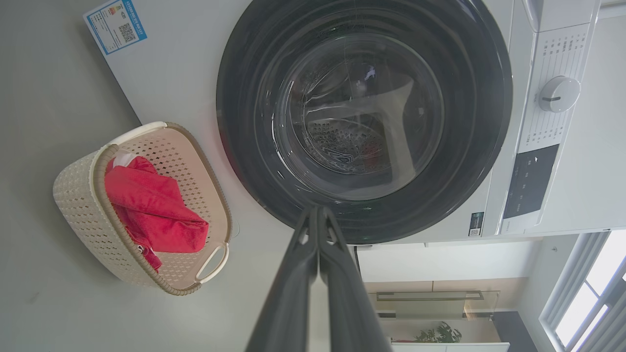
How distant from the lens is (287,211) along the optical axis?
0.476 m

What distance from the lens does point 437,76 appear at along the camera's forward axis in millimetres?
360
